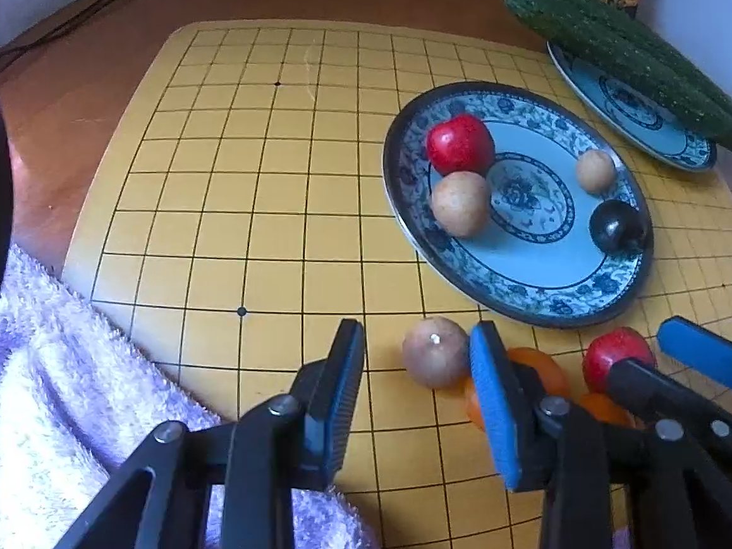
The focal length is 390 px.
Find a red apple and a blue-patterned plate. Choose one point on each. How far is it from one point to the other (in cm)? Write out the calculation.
Red apple: pixel (459, 143), depth ≈ 16.3 cm
Blue-patterned plate: pixel (536, 267), depth ≈ 16.8 cm
Gap in the image plane ≈ 6.4 cm
Depth gap = 16.8 − 16.3 = 0.5 cm
Total distance = √(gap in the image plane² + depth gap²) = √(6.4² + 0.5²) = 6.4 cm
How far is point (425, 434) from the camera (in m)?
0.12
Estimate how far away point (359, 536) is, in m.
0.09
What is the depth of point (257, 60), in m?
0.21
